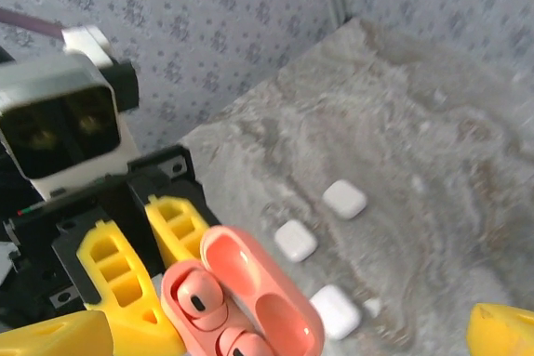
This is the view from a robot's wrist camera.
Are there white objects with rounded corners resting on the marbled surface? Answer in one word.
Yes

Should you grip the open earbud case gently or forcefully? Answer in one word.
Gently

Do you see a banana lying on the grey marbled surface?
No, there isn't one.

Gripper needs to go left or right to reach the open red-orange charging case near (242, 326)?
Left.

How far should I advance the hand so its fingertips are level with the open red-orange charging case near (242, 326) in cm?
Approximately 2.9 centimetres.

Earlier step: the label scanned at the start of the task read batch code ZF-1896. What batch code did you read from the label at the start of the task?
The batch code was ZF-1896.

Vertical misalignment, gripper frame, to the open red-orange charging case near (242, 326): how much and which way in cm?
Moving 3.1 centimetres down aligns it.

